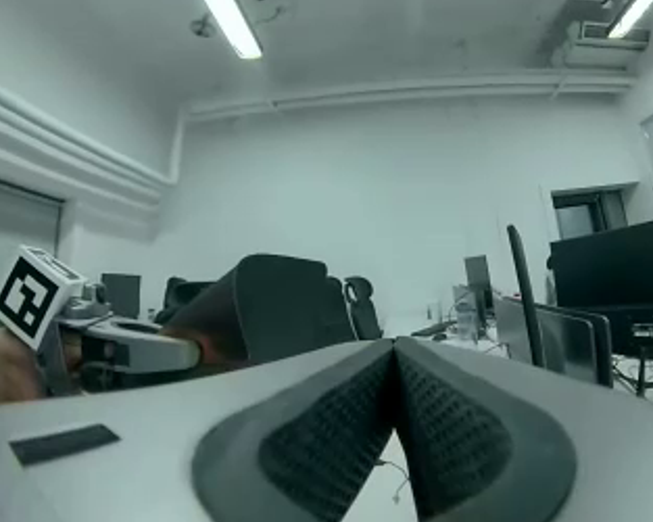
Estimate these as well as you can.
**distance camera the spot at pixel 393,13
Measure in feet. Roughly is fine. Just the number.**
7

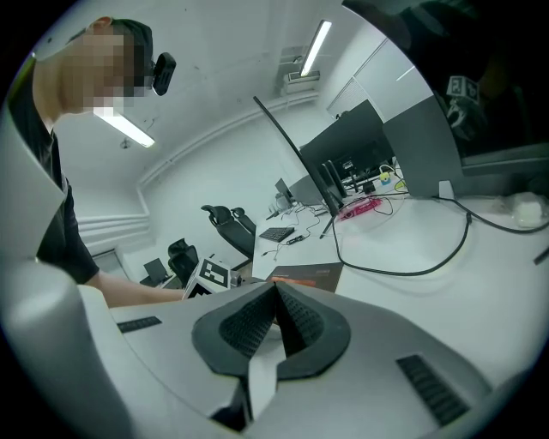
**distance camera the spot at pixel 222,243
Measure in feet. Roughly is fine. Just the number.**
9

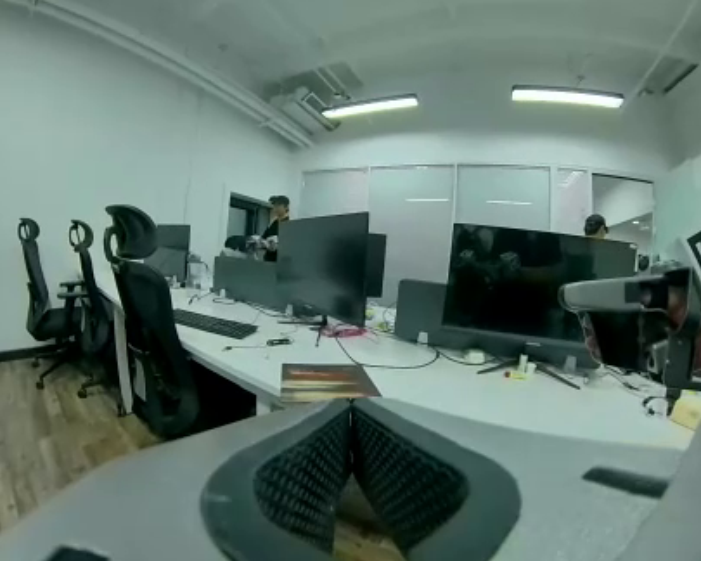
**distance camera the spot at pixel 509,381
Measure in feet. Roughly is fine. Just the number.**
2

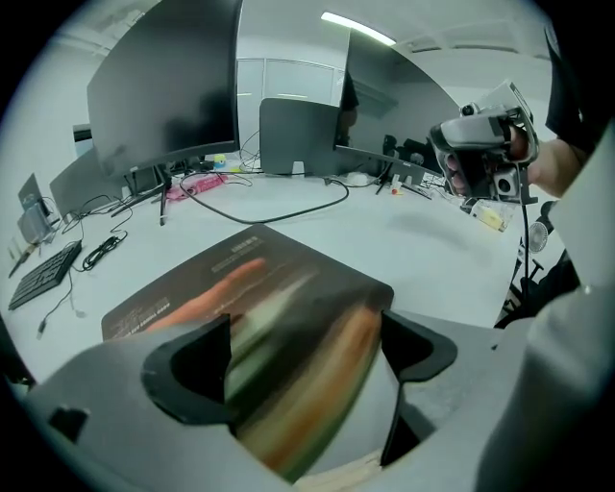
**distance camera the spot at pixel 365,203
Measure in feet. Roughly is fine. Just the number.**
1

